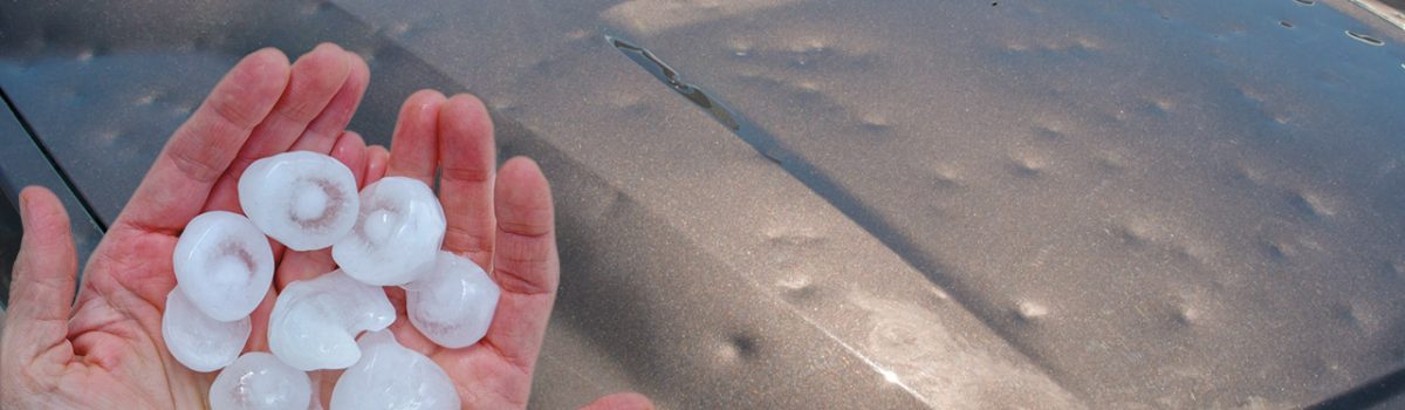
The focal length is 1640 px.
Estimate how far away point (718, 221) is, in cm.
52.2
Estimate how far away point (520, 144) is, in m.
0.549
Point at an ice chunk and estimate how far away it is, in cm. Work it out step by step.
Pixel: (324, 320)
Edge pixels: (268, 343), (385, 298)
Apparent size = √((385 - 268)² + (343 - 298)²) = 125 px
True size ≈ 3.9 cm
Depth = focal length · true size / apparent size = 1640 · 3.9 / 125 = 51.2 cm
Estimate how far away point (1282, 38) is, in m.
0.647
